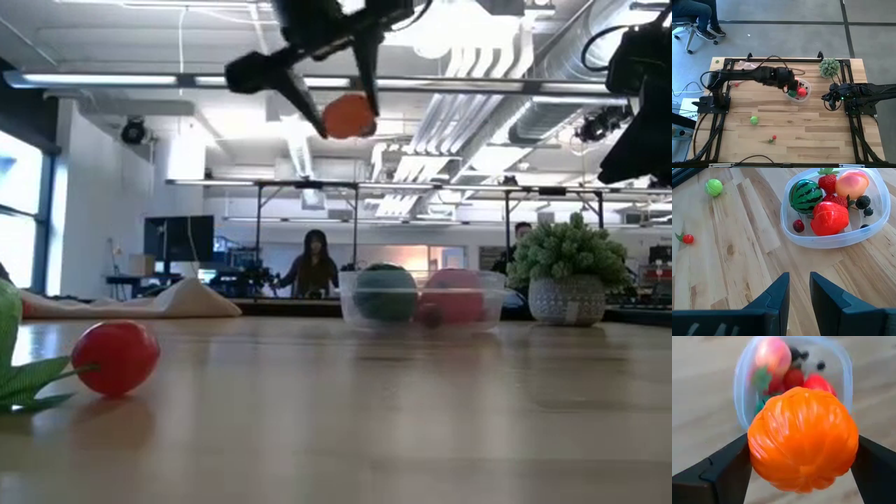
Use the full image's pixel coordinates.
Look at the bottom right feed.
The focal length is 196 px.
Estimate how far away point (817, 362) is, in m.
0.34
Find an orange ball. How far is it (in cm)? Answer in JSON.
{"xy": [802, 439], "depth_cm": 7.7}
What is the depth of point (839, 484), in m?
0.34
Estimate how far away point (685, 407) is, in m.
0.27
